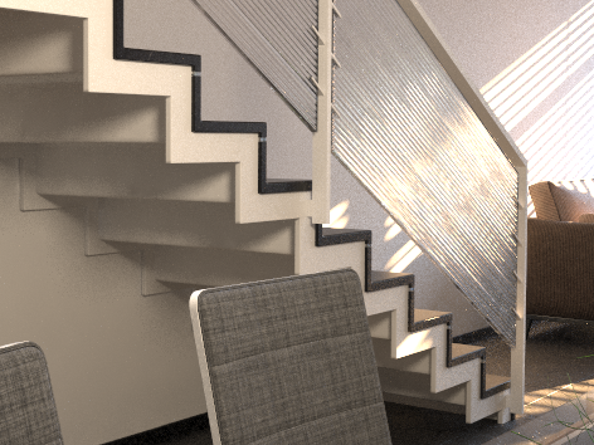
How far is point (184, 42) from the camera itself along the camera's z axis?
13.8 feet

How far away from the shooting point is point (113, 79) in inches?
103

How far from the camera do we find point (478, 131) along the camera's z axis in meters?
4.15

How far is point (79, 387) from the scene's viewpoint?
3.82 metres

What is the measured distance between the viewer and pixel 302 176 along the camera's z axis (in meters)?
4.91

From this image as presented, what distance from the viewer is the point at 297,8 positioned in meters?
3.14

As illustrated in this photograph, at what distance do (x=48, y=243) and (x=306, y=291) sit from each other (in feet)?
6.55

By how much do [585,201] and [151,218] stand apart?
141 inches

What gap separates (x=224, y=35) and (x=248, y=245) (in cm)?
81

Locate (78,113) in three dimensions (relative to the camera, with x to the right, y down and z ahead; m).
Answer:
(-0.60, -0.30, 3.04)

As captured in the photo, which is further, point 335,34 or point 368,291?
point 368,291

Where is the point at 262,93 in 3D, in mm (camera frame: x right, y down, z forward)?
(-145, -538, 4635)

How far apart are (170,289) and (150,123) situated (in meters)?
1.37

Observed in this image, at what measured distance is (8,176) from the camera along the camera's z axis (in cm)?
350

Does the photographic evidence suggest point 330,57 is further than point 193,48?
No

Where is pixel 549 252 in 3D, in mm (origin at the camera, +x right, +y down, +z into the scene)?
(1394, 162, 6326)

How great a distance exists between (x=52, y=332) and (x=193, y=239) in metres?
0.59

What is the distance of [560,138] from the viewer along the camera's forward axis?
7.40 metres

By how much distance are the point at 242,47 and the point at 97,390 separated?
1.54 m

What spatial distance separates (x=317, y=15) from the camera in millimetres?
3225

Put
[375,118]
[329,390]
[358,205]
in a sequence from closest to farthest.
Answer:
[329,390] < [375,118] < [358,205]

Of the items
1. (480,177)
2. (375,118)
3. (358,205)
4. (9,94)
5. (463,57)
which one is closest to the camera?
(9,94)

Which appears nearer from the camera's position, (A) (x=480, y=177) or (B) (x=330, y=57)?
(B) (x=330, y=57)
